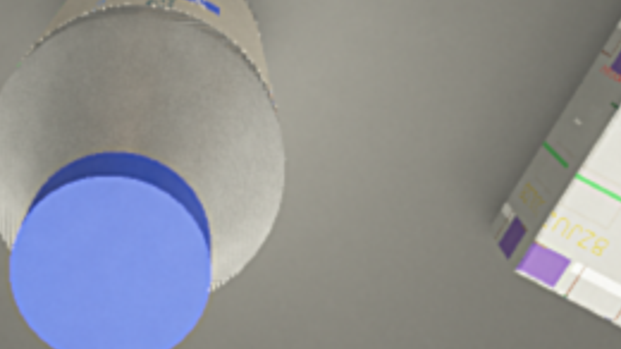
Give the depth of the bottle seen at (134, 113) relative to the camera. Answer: approximately 19.8 centimeters
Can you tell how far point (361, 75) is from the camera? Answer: approximately 34.9 centimeters
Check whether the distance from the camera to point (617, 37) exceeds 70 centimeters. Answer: nope
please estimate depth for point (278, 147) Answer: approximately 22.6 centimeters
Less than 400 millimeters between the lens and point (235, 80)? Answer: yep
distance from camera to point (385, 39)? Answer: approximately 34.6 centimeters
